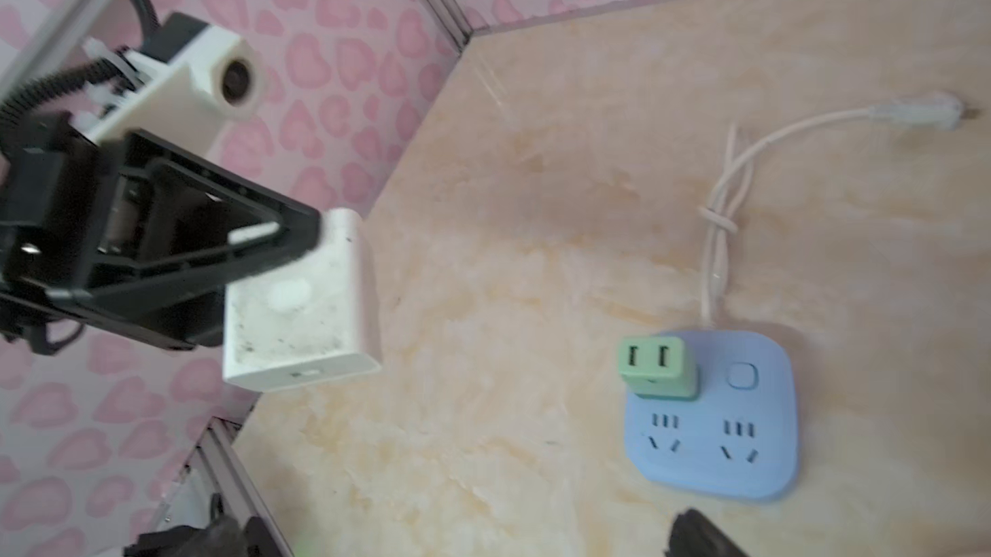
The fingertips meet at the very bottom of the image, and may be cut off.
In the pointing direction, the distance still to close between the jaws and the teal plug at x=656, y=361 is 16.7 centimeters.
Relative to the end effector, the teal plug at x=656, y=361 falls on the right.
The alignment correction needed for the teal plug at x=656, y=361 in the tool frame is 12.9 centimeters right and 8.0 centimeters down.
